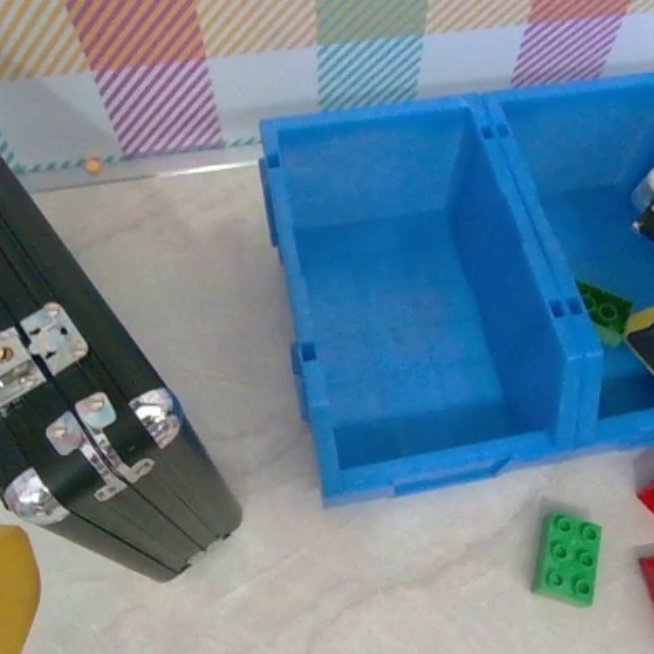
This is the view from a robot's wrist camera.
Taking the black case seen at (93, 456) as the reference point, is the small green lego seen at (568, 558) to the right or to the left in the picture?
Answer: right
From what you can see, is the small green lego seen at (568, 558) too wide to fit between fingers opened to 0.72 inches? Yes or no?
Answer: yes
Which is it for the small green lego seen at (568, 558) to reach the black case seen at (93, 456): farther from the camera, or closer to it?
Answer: closer
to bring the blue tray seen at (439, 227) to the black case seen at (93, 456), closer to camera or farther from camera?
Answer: closer
